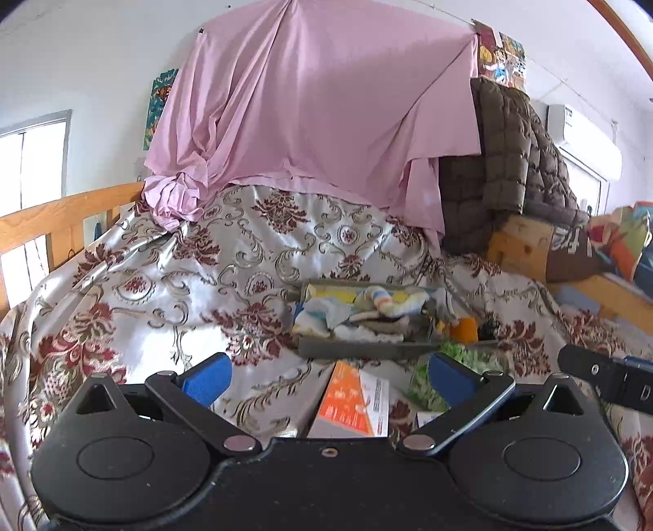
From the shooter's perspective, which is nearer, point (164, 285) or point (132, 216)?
point (164, 285)

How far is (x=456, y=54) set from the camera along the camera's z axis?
104.7cm

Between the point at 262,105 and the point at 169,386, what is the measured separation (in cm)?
118.8

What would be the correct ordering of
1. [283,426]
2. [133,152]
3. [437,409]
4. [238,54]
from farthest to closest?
[133,152] → [238,54] → [437,409] → [283,426]

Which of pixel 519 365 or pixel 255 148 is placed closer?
pixel 519 365

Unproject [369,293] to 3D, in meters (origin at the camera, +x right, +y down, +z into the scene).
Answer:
(0.063, 0.018, 0.496)

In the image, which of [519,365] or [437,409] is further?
[519,365]

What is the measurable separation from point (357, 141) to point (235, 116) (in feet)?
1.594

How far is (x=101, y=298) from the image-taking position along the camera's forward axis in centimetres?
30.7

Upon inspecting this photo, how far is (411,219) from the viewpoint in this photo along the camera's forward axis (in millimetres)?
945

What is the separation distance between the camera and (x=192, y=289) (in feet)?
1.559

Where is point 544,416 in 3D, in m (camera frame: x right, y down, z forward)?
(0.056, 0.035, 0.060)

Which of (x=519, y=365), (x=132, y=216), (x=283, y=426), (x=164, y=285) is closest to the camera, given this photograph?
(x=283, y=426)

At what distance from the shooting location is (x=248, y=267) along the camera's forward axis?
658mm

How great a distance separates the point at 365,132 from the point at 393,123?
5.08 inches

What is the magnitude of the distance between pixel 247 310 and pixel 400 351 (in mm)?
286

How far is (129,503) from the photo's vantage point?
0.114 ft

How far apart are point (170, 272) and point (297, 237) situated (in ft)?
1.185

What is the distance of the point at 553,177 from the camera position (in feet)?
2.714

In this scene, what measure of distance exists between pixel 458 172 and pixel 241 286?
2.518ft

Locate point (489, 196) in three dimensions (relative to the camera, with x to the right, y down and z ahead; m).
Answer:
(0.476, -0.257, 0.801)

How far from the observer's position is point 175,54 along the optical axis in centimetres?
91.8

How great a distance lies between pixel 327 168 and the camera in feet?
3.671
